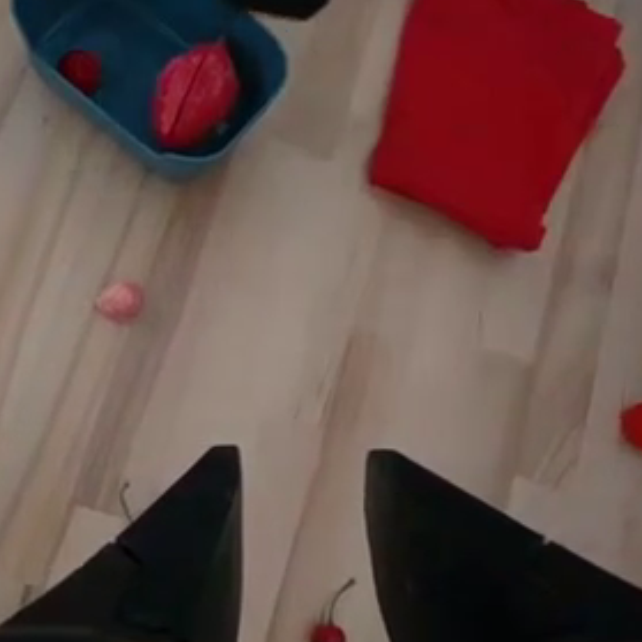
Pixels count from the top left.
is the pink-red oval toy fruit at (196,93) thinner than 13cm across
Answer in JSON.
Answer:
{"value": true}
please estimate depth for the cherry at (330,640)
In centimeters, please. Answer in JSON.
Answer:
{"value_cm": 44.5}
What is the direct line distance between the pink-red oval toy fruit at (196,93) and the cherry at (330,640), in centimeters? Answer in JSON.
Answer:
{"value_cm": 34.1}
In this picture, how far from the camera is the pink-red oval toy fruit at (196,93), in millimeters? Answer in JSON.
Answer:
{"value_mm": 454}
